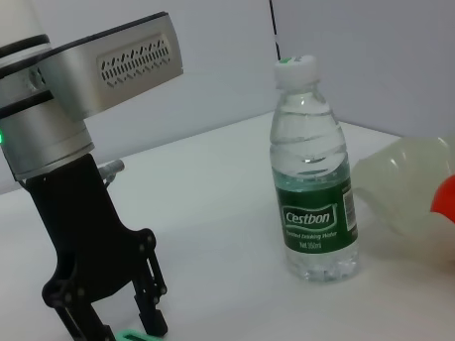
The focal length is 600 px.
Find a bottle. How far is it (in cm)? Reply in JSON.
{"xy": [308, 152], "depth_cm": 45.1}
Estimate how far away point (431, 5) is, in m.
0.654
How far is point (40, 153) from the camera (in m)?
0.379
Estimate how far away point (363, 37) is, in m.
0.782
